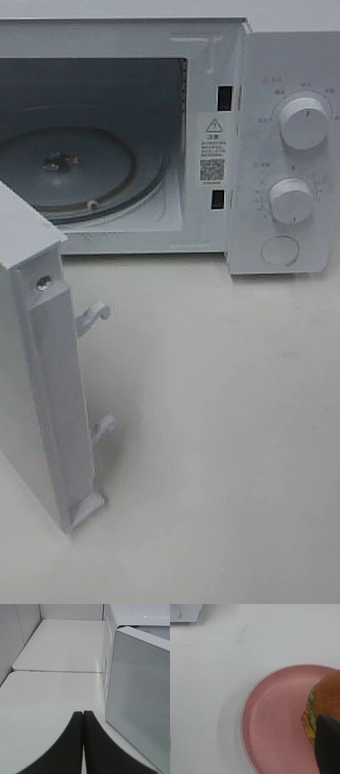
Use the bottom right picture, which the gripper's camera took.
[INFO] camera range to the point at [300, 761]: 0.354 m
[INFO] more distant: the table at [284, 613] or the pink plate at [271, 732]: the table
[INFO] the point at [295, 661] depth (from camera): 0.462 m
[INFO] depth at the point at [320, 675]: 0.424 m
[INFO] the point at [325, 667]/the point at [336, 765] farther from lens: the point at [325, 667]
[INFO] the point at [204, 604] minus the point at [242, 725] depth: 0.204 m
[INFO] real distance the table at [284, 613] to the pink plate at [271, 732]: 0.281 m
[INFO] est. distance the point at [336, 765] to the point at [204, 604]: 0.533 m
